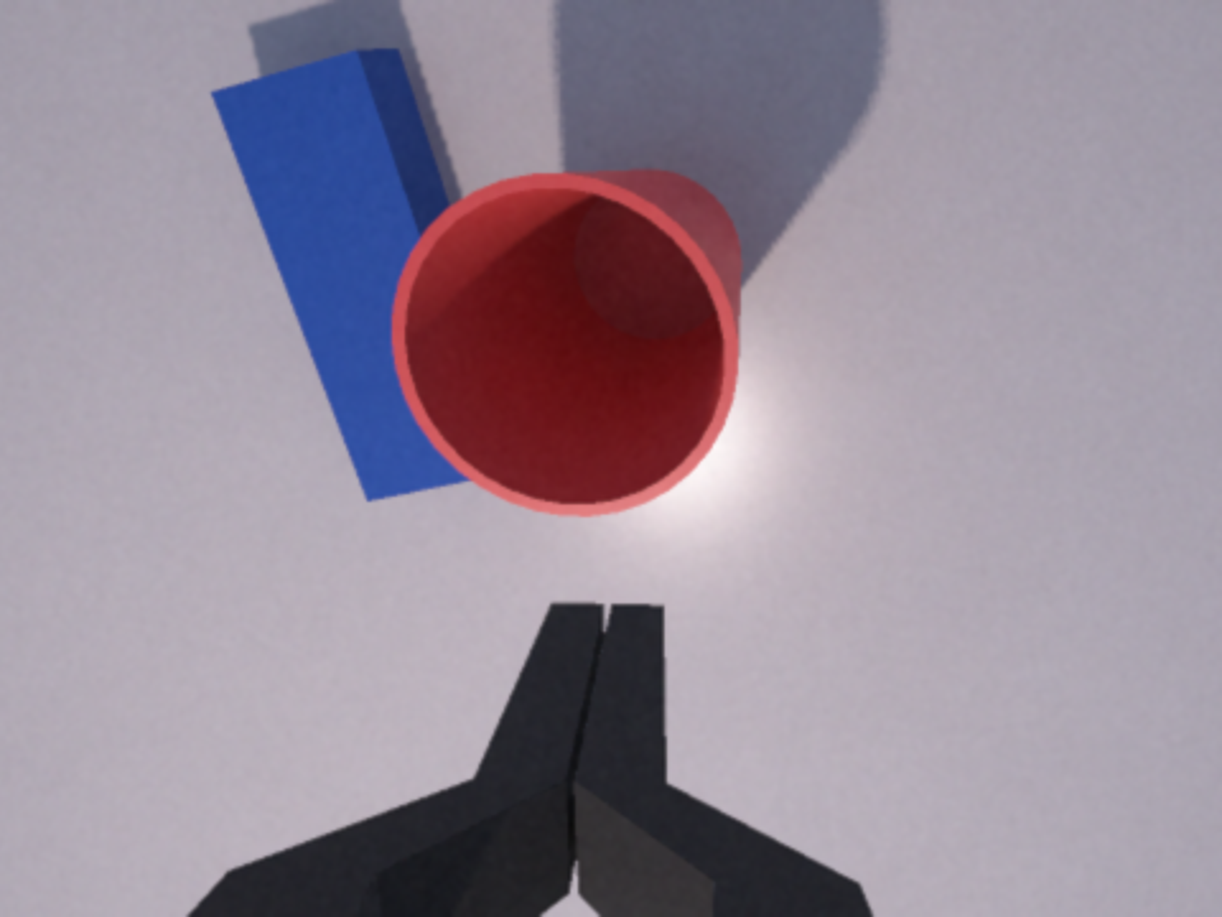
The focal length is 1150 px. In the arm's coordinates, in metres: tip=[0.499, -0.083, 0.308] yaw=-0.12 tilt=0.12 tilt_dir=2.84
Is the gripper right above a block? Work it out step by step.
Block: at (347, 238)
Where the gripper would land: (782, 250)
Offset right in the image ≈ -0.125 m
Offset up in the image ≈ 0.003 m
Image right, in the arm's axes = (cos(yaw), sin(yaw)) = (cos(-0.12), sin(-0.12)) = (0.993, -0.120)
Image up, in the arm's axes = (-sin(yaw), cos(yaw)) = (0.120, 0.993)
Move = offset right × image right + offset up × image up = -0.125 × (0.993, -0.120) + 0.003 × (0.120, 0.993) = (-0.124, 0.018) m
Goal = tip + move = (0.499, -0.083) + (-0.124, 0.018) = (0.375, -0.065) m
Length of the move = √((-0.124)² + 0.018²) = 0.125 m
Lined up (within 0.02 m)? 0.125 ≥ 0.02, so no
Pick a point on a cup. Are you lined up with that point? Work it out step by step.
Cup: at (574, 337)
Where the gripper would land: (782, 250)
Offset right in the image ≈ -0.059 m
Offset up in the image ≈ -0.024 m
Image right, in the arm's axes = (cos(yaw), sin(yaw)) = (cos(-0.12), sin(-0.12)) = (0.993, -0.120)
Image up, in the arm's axes = (-sin(yaw), cos(yaw)) = (0.120, 0.993)
Move = offset right × image right + offset up × image up = -0.059 × (0.993, -0.120) + (-0.024) × (0.120, 0.993) = (-0.061, -0.017) m
Goal = tip + move = (0.499, -0.083) + (-0.061, -0.017) = (0.438, -0.100) m
Length of the move = √((-0.061)² + (-0.017)²) = 0.063 m
Lined up (within 0.02 m)? 0.063 ≥ 0.02, so no
